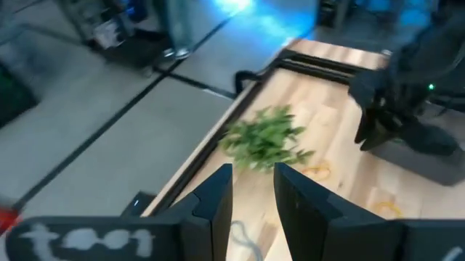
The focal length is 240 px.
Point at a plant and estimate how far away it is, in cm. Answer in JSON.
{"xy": [254, 142], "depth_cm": 44.3}
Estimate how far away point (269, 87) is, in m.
0.73
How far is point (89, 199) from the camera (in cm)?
153.4
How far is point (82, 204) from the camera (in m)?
1.52
